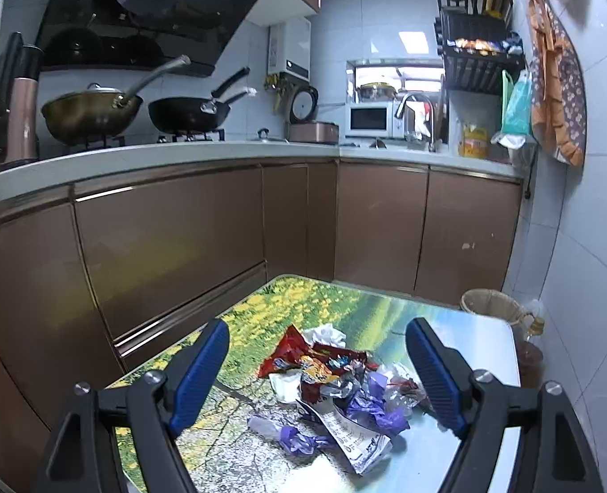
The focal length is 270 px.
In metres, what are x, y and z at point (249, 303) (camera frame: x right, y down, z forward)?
(-0.123, 0.128, 0.600)

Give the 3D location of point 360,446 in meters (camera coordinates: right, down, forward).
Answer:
(0.059, 0.218, 0.234)

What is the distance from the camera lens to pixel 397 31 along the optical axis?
1.378 metres

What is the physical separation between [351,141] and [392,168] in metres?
0.687

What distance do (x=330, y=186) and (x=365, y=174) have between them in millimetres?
180

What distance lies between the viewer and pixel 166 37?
74.9 cm

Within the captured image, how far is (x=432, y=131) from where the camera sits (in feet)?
4.756

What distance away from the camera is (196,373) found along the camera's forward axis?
81 mm

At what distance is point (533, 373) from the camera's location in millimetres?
585

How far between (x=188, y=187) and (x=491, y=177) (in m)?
1.159

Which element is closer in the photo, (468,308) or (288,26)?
(468,308)

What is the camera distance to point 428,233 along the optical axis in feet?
3.900

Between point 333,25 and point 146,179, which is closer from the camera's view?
point 146,179

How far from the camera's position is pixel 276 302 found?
0.606 m

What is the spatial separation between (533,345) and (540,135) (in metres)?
0.750

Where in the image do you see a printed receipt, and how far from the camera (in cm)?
(352, 436), 25.3 cm

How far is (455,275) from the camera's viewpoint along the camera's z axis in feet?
3.855

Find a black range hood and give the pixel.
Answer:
(144, 9)

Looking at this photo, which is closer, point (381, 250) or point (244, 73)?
point (244, 73)
